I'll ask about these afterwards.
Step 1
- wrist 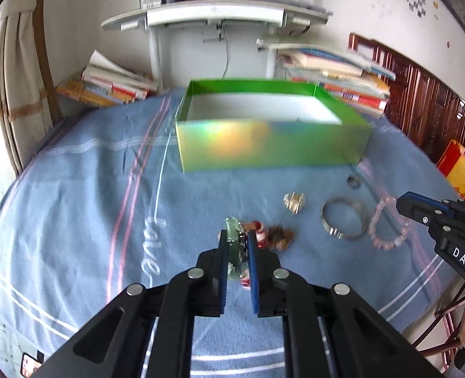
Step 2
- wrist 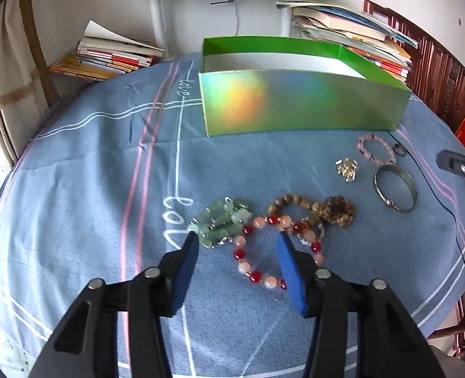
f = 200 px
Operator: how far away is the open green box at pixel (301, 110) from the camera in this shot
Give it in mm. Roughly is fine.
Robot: About 183 mm
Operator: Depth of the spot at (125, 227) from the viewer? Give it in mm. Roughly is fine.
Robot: About 142 mm
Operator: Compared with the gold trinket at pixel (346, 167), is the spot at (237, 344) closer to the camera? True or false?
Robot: True
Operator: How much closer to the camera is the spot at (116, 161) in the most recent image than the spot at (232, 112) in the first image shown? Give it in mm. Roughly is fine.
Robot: 183 mm
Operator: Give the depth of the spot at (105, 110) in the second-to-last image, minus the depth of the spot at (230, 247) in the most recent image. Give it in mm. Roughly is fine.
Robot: 291 mm
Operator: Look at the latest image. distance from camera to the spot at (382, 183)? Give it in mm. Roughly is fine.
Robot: About 159 mm
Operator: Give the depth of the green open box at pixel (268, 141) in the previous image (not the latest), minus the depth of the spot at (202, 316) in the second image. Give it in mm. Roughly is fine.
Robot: 127 mm
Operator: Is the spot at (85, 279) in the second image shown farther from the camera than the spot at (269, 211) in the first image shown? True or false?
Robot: False
